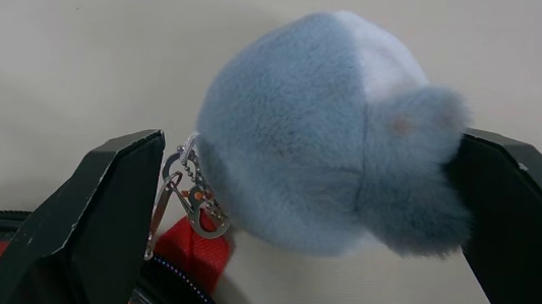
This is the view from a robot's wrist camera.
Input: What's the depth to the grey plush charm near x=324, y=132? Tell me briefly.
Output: In this image, the depth of the grey plush charm near x=324, y=132 is roughly 8.7 cm.
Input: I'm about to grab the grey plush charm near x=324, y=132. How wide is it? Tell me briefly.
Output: The breadth of the grey plush charm near x=324, y=132 is about 6.2 cm.
